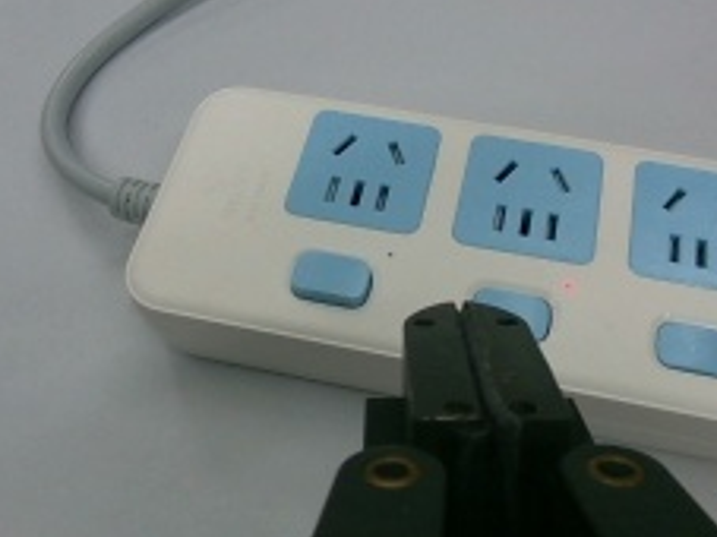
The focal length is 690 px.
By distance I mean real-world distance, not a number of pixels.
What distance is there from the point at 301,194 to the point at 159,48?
4.15 inches

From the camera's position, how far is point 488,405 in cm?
8.4

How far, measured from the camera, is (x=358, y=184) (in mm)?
175

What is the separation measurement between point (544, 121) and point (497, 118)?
1.5cm

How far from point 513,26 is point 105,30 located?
0.14 metres

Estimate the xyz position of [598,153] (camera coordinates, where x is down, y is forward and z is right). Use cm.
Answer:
(-2.9, 17.3, 6.1)

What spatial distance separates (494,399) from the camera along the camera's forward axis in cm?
8.4

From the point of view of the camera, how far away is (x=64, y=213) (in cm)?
21.1

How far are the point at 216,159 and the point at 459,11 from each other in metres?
0.12

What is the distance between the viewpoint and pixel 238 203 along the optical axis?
17.3 centimetres

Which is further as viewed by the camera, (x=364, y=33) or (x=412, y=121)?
(x=364, y=33)

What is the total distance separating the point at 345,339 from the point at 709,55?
6.63 inches

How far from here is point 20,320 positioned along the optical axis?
19.4cm

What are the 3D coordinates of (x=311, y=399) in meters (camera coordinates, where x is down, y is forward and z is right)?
(0.034, 0.177, -0.012)

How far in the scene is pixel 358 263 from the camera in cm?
16.0

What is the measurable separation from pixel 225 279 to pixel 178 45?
117mm

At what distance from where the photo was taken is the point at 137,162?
219mm

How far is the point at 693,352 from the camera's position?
0.15m

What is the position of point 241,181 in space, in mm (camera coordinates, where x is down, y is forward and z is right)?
(-22, 176, -29)

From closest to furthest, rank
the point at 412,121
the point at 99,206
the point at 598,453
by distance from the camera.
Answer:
the point at 598,453, the point at 412,121, the point at 99,206

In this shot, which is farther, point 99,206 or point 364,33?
point 364,33

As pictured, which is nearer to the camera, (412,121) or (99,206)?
(412,121)

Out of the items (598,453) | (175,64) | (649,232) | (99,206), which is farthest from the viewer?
(175,64)
